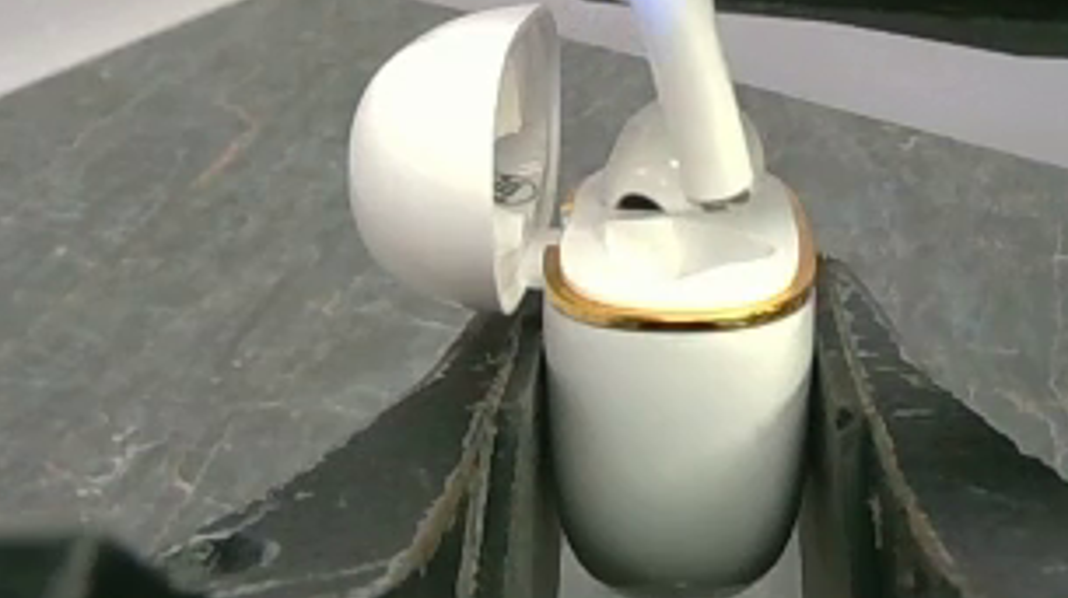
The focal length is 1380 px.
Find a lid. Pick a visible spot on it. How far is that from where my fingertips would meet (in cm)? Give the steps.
Where the fingertips would meet: pixel (691, 297), depth ≈ 14.9 cm
Lid: pixel (456, 127), depth ≈ 10.4 cm
Forward = object depth - fingertip depth = 10.4 - 14.9 = -4.5 cm
Right of the fingertips ≈ -1.7 cm
Down from the fingertips ≈ -1.8 cm
Straight-line distance = √(forward² + right² + down²) = √((-4.5)² + (-1.7)² + (-1.8)²) = 5.1 cm
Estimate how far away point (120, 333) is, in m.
0.590
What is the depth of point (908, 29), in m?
0.141
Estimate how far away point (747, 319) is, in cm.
10.4
